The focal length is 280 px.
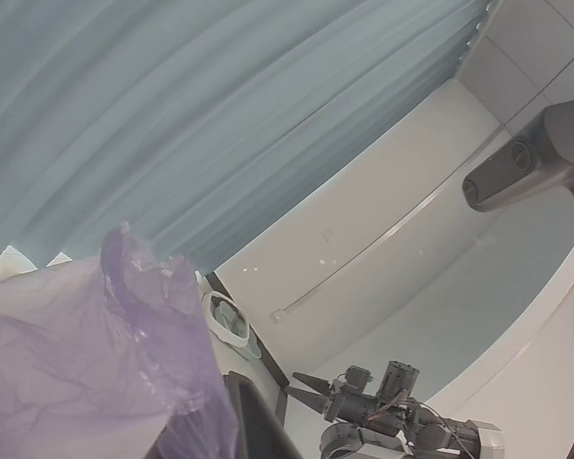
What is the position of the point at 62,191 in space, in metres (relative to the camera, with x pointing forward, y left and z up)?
(0.549, 0.551, 0.101)

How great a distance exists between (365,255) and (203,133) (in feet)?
5.085

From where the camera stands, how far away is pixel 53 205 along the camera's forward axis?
0.552 m

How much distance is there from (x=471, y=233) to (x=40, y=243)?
8.352 feet

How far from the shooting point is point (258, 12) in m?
0.528

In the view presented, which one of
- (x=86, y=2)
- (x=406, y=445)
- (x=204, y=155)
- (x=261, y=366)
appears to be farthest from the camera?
(x=261, y=366)

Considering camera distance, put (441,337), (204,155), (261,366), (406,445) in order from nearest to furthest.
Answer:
(406,445) → (204,155) → (441,337) → (261,366)

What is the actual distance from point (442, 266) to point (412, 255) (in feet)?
0.819

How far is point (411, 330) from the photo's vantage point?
5.437ft

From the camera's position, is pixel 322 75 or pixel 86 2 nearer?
pixel 86 2

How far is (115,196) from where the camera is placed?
63.8cm

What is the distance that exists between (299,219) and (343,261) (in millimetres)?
430

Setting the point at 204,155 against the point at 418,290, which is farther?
the point at 418,290

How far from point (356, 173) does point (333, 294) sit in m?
0.879

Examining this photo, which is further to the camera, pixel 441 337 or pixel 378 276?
pixel 378 276

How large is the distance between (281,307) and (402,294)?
87.5cm

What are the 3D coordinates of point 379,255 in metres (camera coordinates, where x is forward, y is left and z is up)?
(2.031, -0.672, -0.180)

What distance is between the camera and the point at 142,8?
0.390 m

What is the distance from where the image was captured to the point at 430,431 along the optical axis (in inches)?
15.02

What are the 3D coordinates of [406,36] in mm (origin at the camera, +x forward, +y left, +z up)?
(1054, -549, 808)

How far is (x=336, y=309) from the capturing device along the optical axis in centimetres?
199.0

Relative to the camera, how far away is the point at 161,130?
0.629 meters

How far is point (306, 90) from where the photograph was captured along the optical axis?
3.049ft
